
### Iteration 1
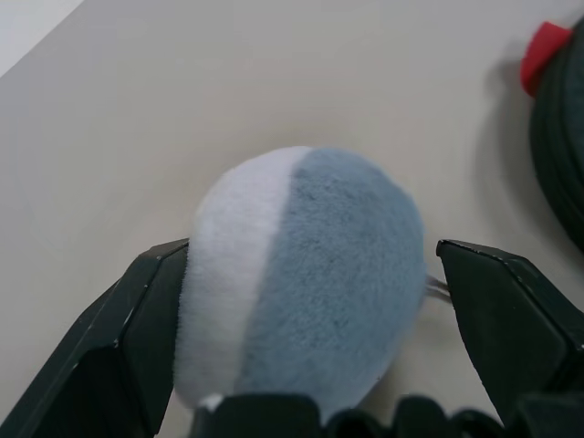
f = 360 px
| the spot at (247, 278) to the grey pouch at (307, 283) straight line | 13 mm |
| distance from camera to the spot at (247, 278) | 80 mm |
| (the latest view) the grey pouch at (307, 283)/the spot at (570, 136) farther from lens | the spot at (570, 136) |
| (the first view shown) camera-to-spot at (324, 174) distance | 89 mm |

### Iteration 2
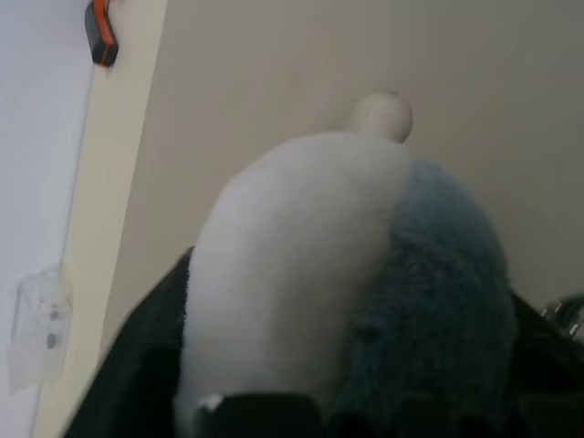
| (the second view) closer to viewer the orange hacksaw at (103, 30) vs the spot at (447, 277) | the spot at (447, 277) |
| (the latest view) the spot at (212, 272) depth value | 62 mm |
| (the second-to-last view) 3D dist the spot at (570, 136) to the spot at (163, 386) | 140 mm |
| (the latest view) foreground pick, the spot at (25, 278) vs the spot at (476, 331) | the spot at (476, 331) |
